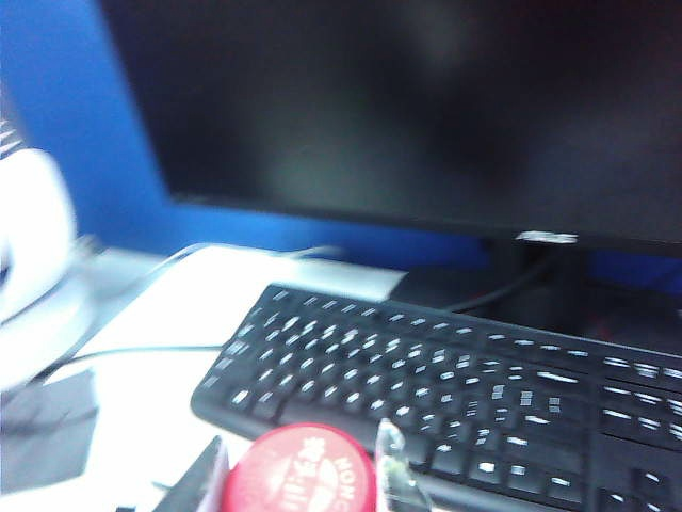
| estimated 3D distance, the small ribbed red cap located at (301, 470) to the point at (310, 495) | 0.3 inches |
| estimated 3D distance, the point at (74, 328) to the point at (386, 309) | 13.5 inches |
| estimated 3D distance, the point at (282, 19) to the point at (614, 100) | 7.7 inches |
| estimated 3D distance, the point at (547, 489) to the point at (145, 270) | 21.8 inches |
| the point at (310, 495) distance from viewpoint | 3.6 inches |
